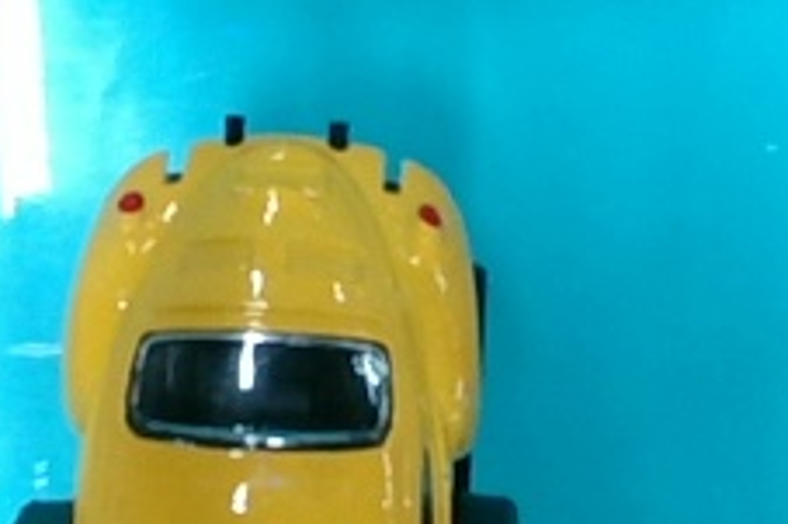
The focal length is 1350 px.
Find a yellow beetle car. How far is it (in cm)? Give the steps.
Position in the image: (279, 300)
Edges: (77, 500), (448, 503)
Span in pixels = √((448 − 77)² + (503 − 500)²) = 371 px
Actual span ≈ 3.9 cm
Distance from the camera = focal length × actual span ÷ span in pixels = 1350 × 3.9 ÷ 371 = 14.2 cm
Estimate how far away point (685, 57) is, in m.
0.231
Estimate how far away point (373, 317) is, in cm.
14.6
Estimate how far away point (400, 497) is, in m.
0.139
